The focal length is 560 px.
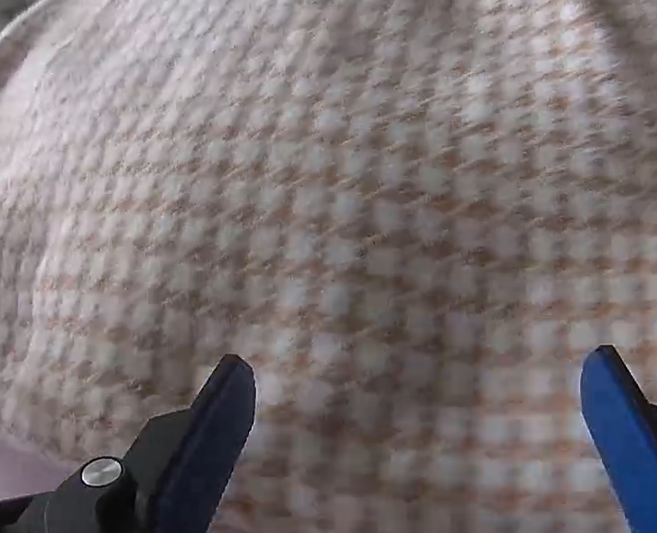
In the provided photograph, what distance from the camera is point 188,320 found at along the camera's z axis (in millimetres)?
154

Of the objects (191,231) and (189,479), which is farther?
(191,231)

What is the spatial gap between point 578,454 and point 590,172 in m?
0.082

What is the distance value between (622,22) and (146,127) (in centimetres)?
17.9

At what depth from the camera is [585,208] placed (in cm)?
14.7

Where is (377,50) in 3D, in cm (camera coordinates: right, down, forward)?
(1.6, -7.6, 18.4)

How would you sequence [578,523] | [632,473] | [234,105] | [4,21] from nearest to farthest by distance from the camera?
[632,473]
[578,523]
[234,105]
[4,21]

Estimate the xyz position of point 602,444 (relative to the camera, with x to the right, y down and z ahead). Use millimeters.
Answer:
(51, 35, 93)

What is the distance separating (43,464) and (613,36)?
26.6cm

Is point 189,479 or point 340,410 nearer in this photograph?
point 189,479

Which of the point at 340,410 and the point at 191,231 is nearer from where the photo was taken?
the point at 340,410

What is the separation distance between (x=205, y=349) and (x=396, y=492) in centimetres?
6.4

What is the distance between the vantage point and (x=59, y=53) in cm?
24.6

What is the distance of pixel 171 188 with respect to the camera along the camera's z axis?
16.9 cm

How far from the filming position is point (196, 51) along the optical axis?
0.663 ft

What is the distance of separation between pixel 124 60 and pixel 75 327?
0.120 metres

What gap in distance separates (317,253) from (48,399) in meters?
0.101

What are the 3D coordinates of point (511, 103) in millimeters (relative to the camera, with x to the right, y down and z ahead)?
(57, -52, 163)

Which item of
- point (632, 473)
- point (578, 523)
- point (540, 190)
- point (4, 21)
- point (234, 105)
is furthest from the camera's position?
point (4, 21)

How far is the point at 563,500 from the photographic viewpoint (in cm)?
11.9

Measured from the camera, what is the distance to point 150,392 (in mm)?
151

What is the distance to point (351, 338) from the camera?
144 millimetres

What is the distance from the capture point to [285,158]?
0.164 meters
